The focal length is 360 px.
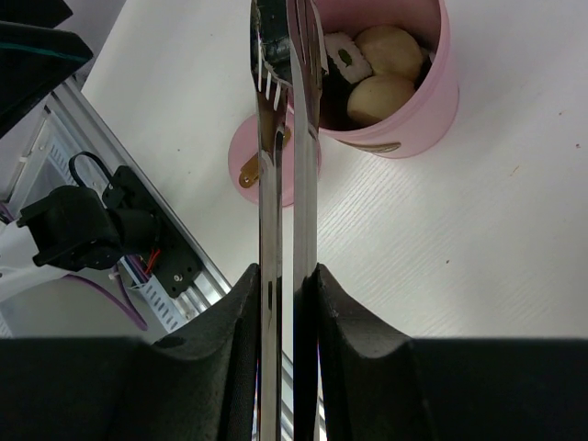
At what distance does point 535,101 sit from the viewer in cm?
29.2

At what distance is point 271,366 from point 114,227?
0.339m

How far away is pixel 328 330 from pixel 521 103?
30.1 cm

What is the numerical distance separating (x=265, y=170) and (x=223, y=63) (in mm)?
345

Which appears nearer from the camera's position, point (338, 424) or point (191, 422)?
point (191, 422)

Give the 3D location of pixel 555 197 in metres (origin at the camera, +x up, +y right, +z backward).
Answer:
(0.020, 0.215, -0.290)

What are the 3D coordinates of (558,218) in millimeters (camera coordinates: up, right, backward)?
(3, 217, -290)

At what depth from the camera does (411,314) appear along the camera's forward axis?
13.68 inches

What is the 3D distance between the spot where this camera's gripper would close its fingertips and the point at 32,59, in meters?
0.148

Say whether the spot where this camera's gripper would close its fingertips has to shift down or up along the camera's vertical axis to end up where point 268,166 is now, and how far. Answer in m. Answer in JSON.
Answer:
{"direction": "up", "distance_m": 0.042}

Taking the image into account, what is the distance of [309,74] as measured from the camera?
0.145 m

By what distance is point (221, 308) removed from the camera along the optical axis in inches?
3.85

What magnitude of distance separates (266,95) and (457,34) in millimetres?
261

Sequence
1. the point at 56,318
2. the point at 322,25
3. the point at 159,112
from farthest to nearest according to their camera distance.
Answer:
the point at 56,318, the point at 159,112, the point at 322,25

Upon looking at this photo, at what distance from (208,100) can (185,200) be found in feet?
0.428

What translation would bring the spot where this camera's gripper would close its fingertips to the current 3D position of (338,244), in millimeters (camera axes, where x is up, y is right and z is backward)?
(-4, 50, -228)

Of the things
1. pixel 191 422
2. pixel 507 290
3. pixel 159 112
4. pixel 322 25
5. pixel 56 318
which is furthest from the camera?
pixel 56 318

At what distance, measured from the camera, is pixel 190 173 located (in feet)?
1.518

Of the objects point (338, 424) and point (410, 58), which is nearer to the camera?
point (338, 424)

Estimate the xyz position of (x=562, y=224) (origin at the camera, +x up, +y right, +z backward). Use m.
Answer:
(-0.003, 0.220, -0.289)

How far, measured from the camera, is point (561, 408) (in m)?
0.030

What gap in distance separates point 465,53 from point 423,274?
0.201 m

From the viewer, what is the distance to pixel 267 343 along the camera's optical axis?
12.6 cm

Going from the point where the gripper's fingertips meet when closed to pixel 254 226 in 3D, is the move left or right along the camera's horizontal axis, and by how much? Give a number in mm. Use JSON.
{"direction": "left", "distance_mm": 43}

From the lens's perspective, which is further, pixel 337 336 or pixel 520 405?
pixel 337 336

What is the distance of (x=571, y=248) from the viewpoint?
287 millimetres

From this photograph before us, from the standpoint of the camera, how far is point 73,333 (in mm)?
600
